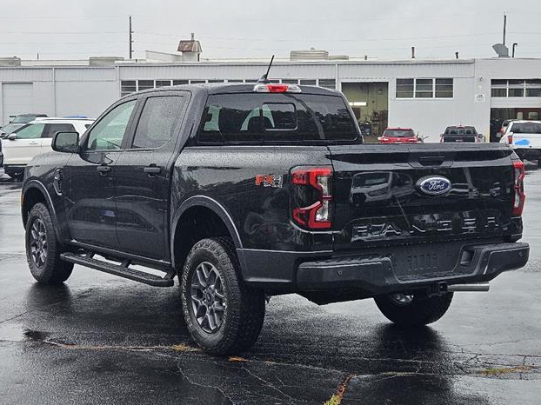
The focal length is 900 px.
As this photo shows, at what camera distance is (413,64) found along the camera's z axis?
5410 centimetres

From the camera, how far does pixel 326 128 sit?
7682mm

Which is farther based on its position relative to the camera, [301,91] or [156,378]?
[301,91]

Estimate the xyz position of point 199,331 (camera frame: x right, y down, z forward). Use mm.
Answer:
(-508, 925, 6420)

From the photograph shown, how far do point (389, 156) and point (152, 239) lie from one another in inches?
87.7

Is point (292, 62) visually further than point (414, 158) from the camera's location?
Yes

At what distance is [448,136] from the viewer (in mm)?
40200

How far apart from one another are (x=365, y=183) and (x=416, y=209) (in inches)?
17.4

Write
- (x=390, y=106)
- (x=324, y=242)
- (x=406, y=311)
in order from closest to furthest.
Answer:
(x=324, y=242), (x=406, y=311), (x=390, y=106)

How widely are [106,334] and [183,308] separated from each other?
78cm

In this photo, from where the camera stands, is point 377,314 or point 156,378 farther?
point 377,314

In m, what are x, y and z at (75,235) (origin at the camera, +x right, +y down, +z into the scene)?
(-1.83, 0.31, 8.39)

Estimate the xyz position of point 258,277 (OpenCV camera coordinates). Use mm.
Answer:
(-76, 490, 5837)

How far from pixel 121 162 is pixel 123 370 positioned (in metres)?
2.11

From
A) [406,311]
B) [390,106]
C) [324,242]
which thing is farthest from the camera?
[390,106]

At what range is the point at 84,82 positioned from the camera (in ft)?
187

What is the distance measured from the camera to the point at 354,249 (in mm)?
5656

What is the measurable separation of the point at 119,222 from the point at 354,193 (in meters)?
2.65

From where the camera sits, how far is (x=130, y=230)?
736cm

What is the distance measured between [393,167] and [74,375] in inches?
97.3

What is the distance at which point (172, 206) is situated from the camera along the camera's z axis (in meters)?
6.72

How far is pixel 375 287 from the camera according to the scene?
564 cm

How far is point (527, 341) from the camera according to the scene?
6.75m
